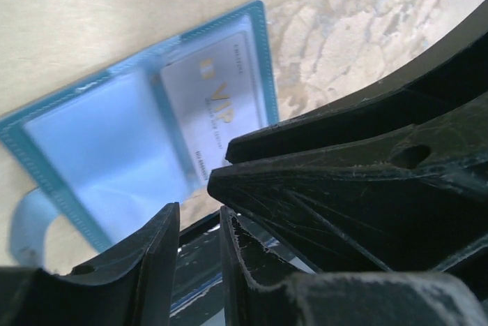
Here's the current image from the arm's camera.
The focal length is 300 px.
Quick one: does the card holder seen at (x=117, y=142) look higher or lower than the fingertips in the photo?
higher
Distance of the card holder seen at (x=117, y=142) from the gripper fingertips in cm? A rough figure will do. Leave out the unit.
6
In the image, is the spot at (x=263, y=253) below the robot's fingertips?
yes
